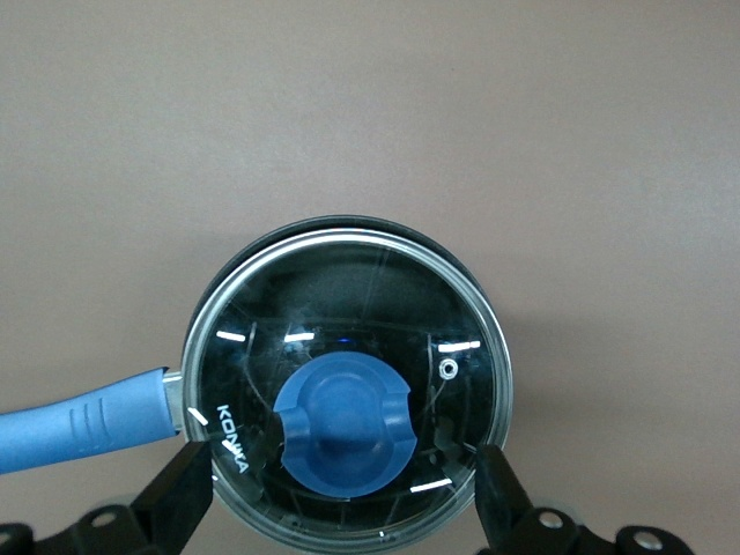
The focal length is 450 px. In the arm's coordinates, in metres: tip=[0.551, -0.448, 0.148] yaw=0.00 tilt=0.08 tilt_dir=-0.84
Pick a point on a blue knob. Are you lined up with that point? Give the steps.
Blue knob: at (342, 407)
Spot straight below the gripper: (346, 418)
Gap right in the picture ≈ -0.002 m
Gap up in the picture ≈ 0.005 m
Picture right, in the arm's axes = (cos(yaw), sin(yaw)) = (cos(0.00), sin(0.00)) = (1.000, 0.000)
Picture up, in the arm's axes = (-sin(yaw), cos(yaw)) = (0.000, 1.000)
Move = gap right × picture right + gap up × picture up = -0.002 × (1.000, 0.000) + 0.005 × (0.000, 1.000) = (-0.002, 0.005) m
Target = tip + move = (0.551, -0.448) + (-0.002, 0.005) = (0.549, -0.443) m
Distance to move = √((-0.002)² + 0.005²) = 0.005 m
Lined up (within 0.02 m)? 0.005 < 0.02, so yes
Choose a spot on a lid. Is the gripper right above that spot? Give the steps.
Lid: at (348, 372)
Spot straight below the gripper: (346, 418)
Gap right in the picture ≈ 0.001 m
Gap up in the picture ≈ 0.019 m
Picture right, in the arm's axes = (cos(yaw), sin(yaw)) = (cos(0.00), sin(0.00)) = (1.000, 0.000)
Picture up, in the arm's axes = (-sin(yaw), cos(yaw)) = (0.000, 1.000)
Move = gap right × picture right + gap up × picture up = 0.001 × (1.000, 0.000) + 0.019 × (0.000, 1.000) = (0.001, 0.019) m
Target = tip + move = (0.551, -0.448) + (0.001, 0.019) = (0.552, -0.429) m
Distance to move = √(0.001² + 0.019²) = 0.019 m
Lined up (within 0.02 m)? 0.019 < 0.02, so yes
